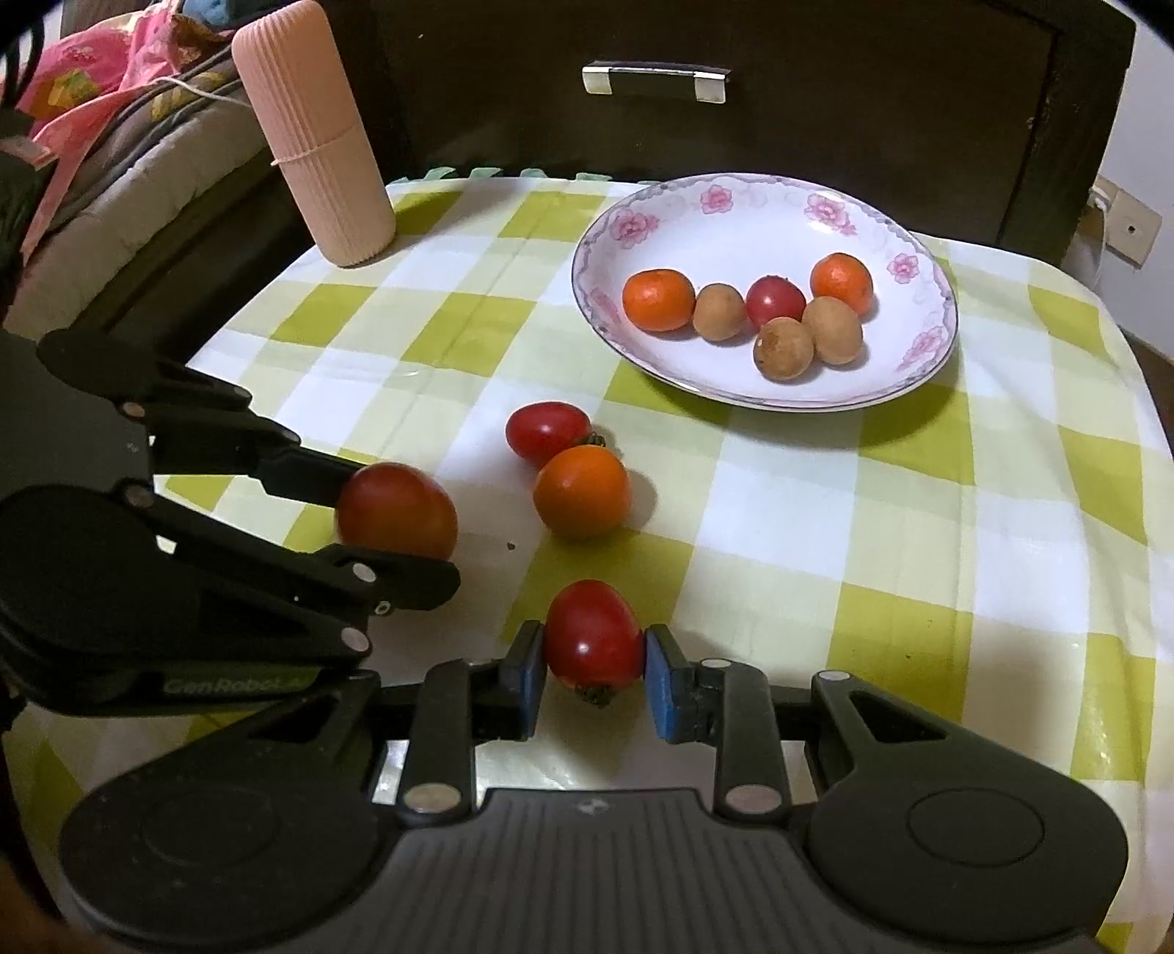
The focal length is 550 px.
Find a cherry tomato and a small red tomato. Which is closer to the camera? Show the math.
Cherry tomato: at (544, 428), depth ≈ 20.6 cm
Small red tomato: at (593, 643), depth ≈ 13.1 cm
Depths: 13.1 < 20.6
Closer to the camera: small red tomato
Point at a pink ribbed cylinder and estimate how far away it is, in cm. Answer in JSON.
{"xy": [315, 91], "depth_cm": 20.7}
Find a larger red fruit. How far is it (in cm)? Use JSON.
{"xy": [393, 508], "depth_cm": 16.2}
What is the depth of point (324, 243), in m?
0.299
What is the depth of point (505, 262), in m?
0.297
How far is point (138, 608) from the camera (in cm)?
7.1
